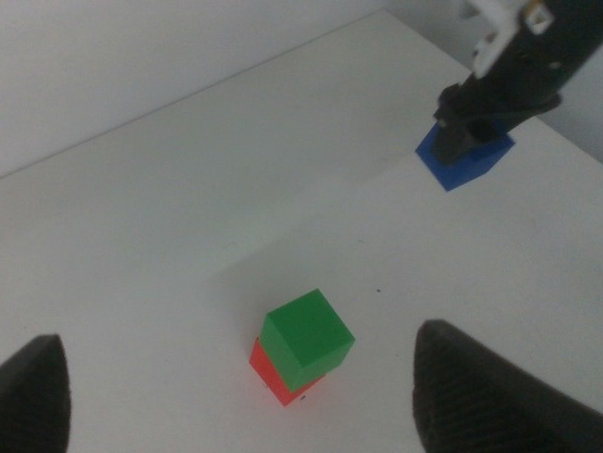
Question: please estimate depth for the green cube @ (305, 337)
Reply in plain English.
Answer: The camera is 42.1cm from the green cube @ (305, 337).

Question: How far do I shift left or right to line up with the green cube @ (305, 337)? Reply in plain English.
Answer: Maybe 5.5cm to the right.

